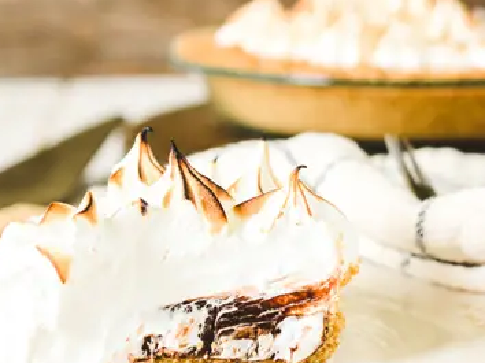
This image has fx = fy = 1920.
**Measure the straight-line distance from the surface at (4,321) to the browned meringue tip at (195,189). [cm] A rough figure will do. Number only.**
7

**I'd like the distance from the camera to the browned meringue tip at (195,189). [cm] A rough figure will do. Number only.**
57

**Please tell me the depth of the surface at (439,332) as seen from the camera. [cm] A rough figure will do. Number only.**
58

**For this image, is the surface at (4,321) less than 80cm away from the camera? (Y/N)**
Y

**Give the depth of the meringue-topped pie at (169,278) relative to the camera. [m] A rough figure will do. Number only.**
0.57

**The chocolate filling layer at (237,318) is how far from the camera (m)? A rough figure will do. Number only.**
0.57

